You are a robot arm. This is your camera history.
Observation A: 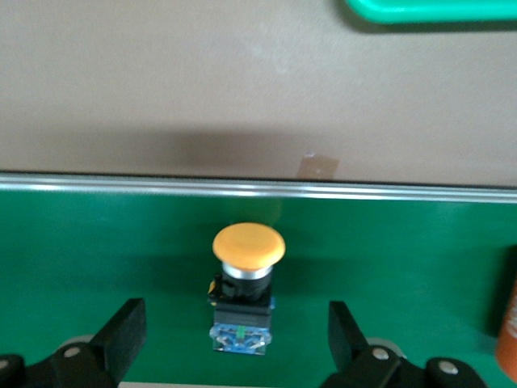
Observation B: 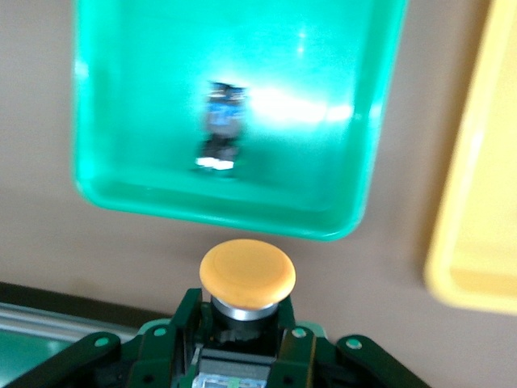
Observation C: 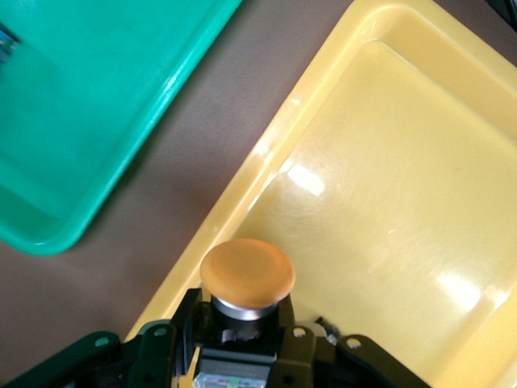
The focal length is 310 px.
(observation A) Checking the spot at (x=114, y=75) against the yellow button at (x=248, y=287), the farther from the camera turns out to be the spot at (x=114, y=75).
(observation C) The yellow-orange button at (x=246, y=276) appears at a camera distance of 13.3 centimeters.
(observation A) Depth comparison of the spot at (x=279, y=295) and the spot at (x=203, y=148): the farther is the spot at (x=203, y=148).
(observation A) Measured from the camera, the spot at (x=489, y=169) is 24.6 centimeters away.
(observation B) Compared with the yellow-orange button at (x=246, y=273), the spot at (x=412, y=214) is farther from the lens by 15.1 centimeters.
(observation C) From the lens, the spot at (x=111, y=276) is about 23.6 centimeters away.
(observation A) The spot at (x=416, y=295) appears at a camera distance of 20.4 centimeters.
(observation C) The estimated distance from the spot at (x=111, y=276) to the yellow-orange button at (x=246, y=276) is 15.2 centimeters.
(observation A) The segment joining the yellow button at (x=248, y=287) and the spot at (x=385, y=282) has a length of 8.9 centimeters.
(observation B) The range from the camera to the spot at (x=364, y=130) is 25.9 centimeters.
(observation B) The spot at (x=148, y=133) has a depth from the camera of 28.5 centimeters.
